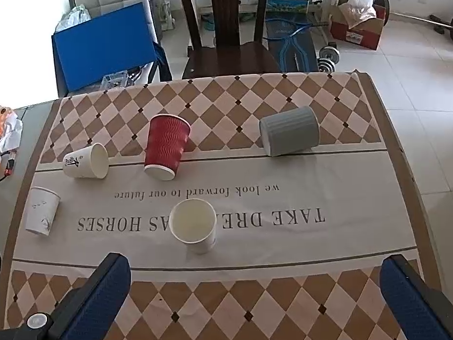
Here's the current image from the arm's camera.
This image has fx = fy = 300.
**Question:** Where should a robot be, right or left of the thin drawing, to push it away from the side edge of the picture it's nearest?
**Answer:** Left.

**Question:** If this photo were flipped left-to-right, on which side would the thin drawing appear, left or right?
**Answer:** Right.

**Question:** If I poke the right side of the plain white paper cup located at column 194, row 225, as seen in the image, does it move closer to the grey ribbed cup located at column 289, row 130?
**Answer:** No.

